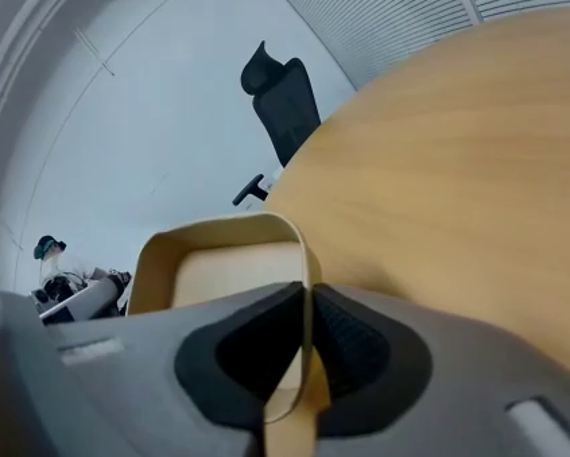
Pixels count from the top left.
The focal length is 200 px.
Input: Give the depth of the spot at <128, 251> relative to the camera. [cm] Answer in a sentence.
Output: The camera sees the spot at <128, 251> at a depth of 206.4 centimeters.
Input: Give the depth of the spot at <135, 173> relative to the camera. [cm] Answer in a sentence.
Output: The camera sees the spot at <135, 173> at a depth of 169.9 centimeters.
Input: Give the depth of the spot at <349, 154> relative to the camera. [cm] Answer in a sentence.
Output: The camera sees the spot at <349, 154> at a depth of 41.1 centimeters.
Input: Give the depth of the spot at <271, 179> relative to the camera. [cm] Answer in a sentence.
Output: The camera sees the spot at <271, 179> at a depth of 188.7 centimeters.
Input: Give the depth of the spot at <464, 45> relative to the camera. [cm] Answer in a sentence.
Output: The camera sees the spot at <464, 45> at a depth of 30.1 centimeters.
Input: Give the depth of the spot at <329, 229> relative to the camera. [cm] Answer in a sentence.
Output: The camera sees the spot at <329, 229> at a depth of 32.3 centimeters.
